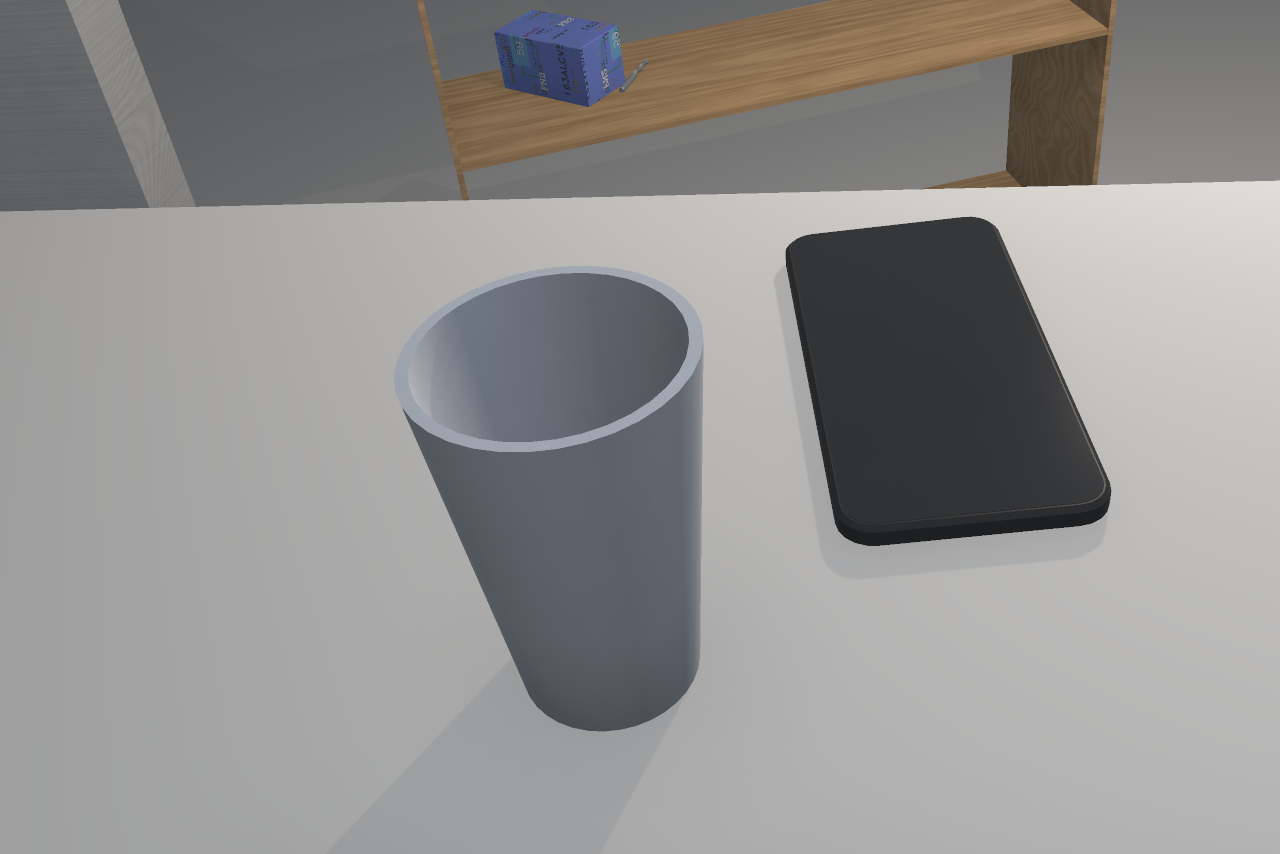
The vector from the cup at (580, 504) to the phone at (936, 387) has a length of 16.9 cm.
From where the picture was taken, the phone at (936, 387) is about 39.8 cm away.
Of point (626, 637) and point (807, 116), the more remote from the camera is point (807, 116).
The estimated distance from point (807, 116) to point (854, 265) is 153.6 cm.
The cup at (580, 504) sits 26.6 cm from the camera.
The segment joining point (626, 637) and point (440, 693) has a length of 6.6 cm.
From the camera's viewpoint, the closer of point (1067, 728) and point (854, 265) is point (1067, 728).
